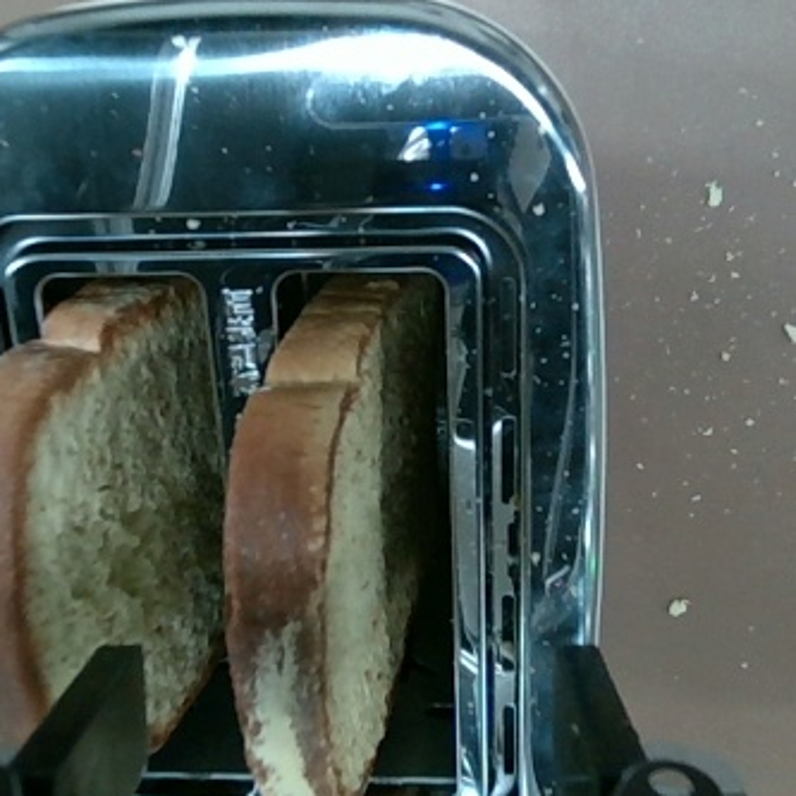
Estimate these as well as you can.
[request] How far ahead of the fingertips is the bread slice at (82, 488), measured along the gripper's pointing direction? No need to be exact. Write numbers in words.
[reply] two centimetres
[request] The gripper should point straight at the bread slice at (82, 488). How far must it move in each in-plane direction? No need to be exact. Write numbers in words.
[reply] left: five centimetres / up: three centimetres
